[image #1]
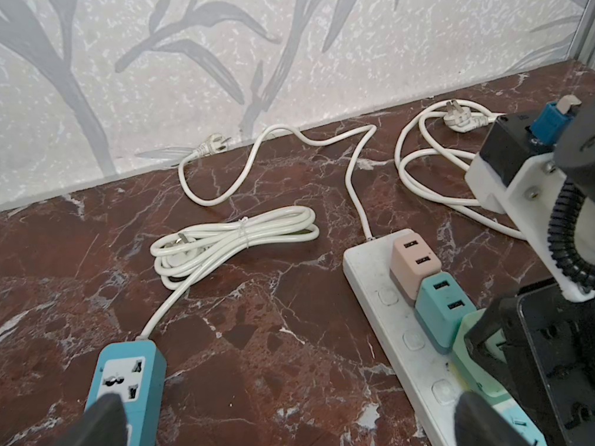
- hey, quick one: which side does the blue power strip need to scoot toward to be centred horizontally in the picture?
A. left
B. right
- B
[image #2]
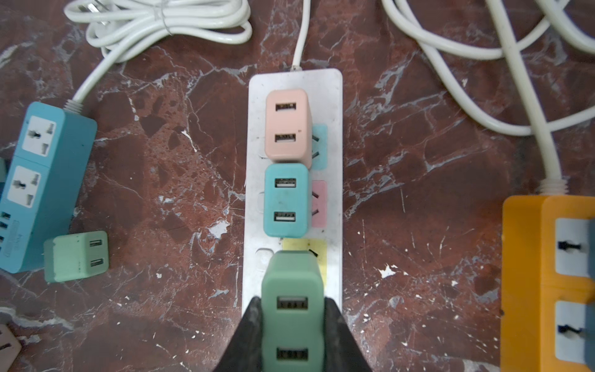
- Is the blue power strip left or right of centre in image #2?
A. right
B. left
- B
